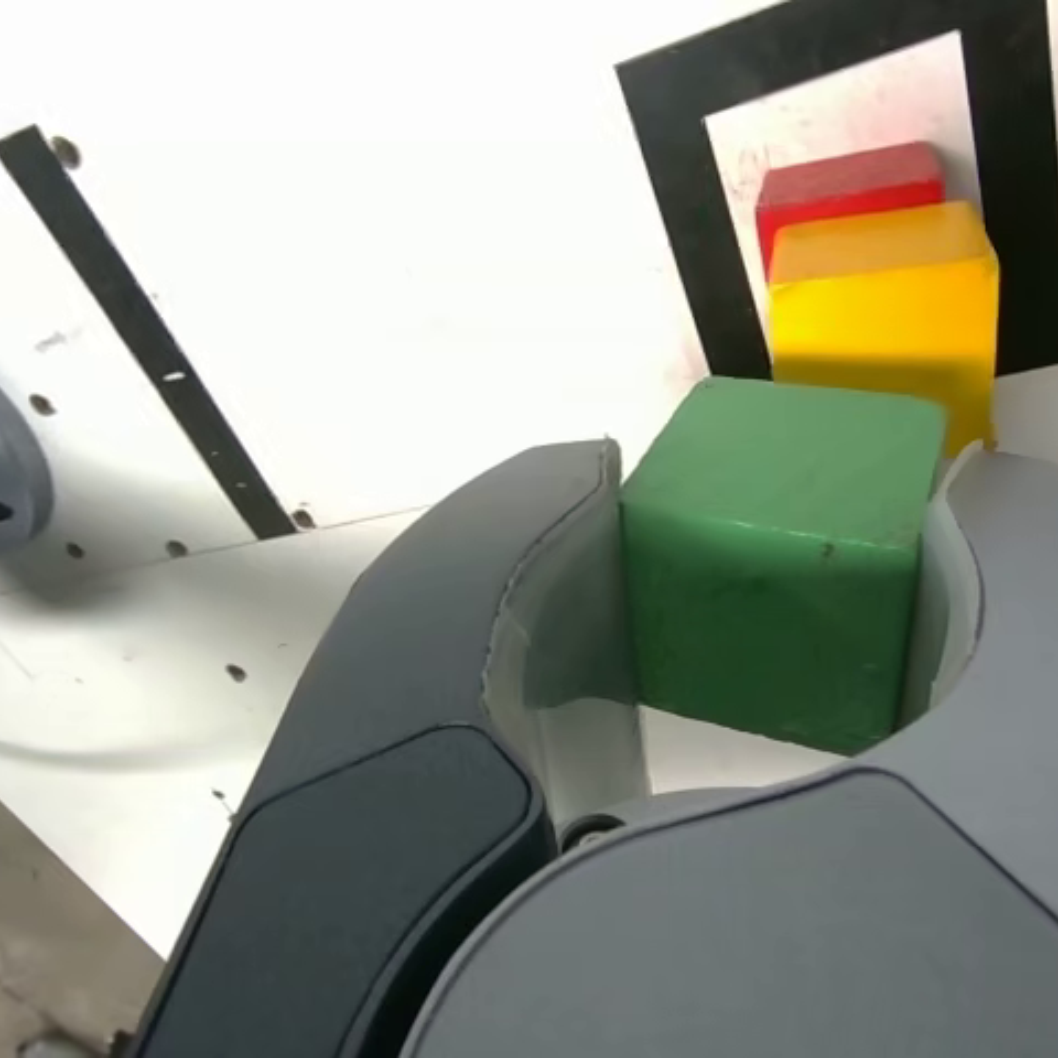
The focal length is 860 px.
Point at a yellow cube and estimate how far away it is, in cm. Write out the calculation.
Pixel: (884, 298)
Endpoints: (770, 328), (995, 328)
Apparent span = 995 - 770 = 225 px
Actual span ~ 4.0 cm
Depth = focal length * actual span / apparent span = 860 * 4.0 / 225 = 15.3 cm
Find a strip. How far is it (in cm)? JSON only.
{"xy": [23, 153], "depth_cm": 25.8}
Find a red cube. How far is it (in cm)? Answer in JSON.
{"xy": [889, 177], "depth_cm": 18.8}
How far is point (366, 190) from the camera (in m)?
0.244
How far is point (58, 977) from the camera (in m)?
2.421
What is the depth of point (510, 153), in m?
0.231
